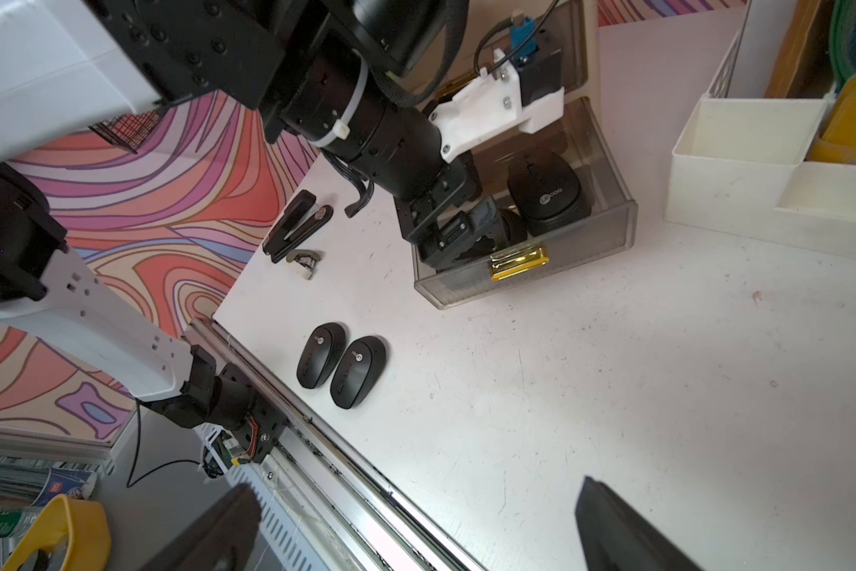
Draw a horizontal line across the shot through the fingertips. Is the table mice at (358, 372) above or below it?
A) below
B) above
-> B
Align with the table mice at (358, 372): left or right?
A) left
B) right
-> A
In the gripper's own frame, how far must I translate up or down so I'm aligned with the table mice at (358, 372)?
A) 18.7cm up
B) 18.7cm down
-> B
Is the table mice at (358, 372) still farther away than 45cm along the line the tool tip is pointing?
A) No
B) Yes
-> A
